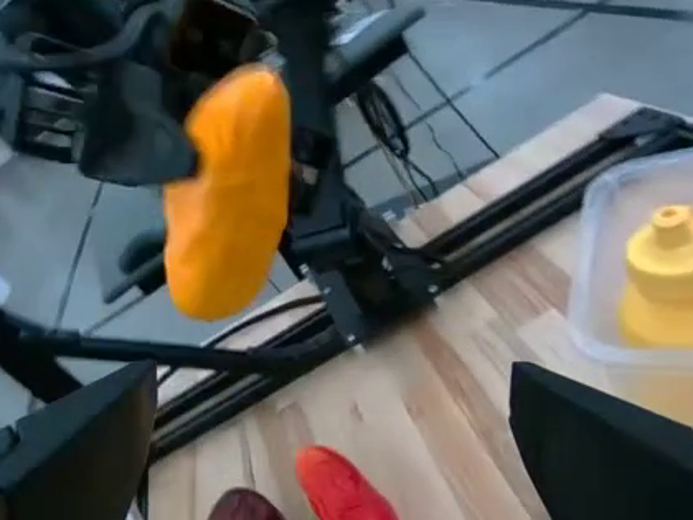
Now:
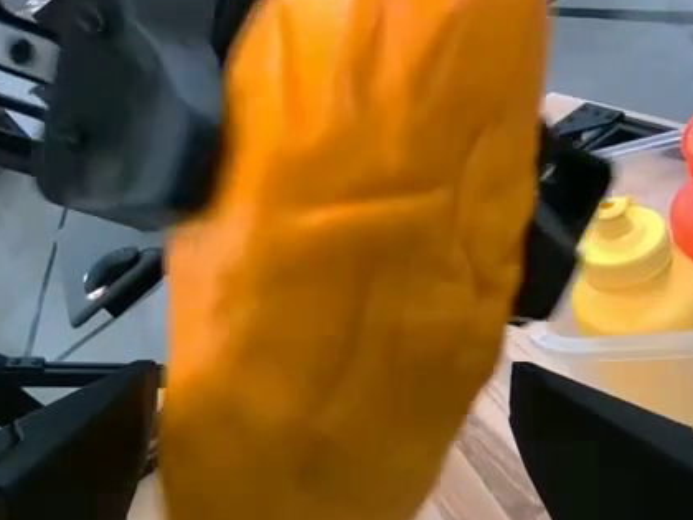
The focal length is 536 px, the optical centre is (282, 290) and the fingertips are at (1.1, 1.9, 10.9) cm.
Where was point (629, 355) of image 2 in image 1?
[678, 369]
